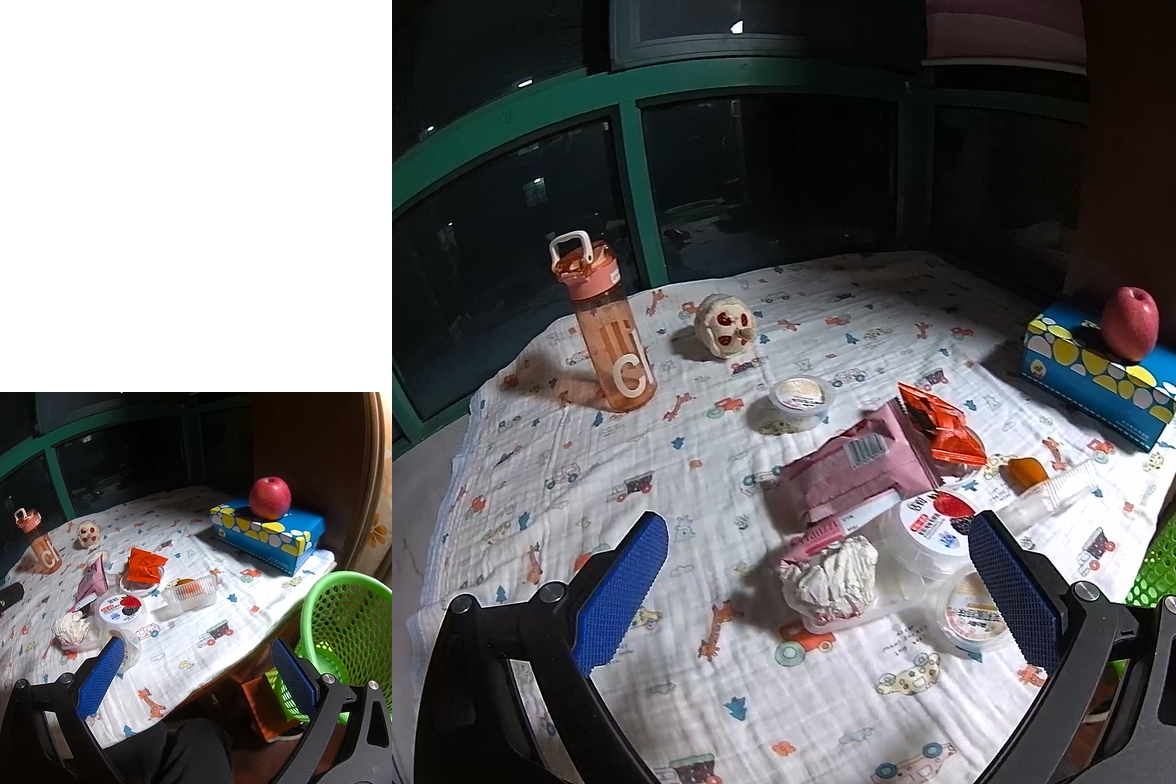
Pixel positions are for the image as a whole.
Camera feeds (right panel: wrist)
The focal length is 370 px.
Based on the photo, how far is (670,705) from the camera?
184mm

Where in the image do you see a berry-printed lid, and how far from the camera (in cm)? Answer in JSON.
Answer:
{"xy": [927, 531], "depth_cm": 24.3}

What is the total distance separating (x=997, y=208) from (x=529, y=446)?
94.1cm

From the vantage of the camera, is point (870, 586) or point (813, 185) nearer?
point (870, 586)

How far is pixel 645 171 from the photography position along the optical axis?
510 mm

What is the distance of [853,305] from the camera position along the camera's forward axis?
624mm

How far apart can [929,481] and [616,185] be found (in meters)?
0.624

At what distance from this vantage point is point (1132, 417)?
0.287 m

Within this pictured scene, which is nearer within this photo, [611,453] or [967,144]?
[611,453]

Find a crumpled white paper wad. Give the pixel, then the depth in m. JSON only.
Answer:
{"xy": [830, 576], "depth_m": 0.201}

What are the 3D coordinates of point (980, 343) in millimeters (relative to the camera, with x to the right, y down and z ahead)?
(292, -76, 497)

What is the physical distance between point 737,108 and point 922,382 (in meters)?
0.566

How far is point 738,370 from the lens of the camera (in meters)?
0.498

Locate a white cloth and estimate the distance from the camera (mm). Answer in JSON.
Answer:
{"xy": [587, 483], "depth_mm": 360}

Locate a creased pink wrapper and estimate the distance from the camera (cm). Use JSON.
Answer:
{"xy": [852, 477], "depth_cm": 26.7}

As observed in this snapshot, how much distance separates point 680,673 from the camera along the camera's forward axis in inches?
8.05

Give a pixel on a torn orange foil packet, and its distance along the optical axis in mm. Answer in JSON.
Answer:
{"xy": [943, 431], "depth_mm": 297}

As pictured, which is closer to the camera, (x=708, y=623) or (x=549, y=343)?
(x=708, y=623)

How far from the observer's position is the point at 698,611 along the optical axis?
0.810 feet

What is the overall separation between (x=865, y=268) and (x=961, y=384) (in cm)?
39.9

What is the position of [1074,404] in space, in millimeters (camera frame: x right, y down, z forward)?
(363, 12, 364)

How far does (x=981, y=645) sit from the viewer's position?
18.2 centimetres
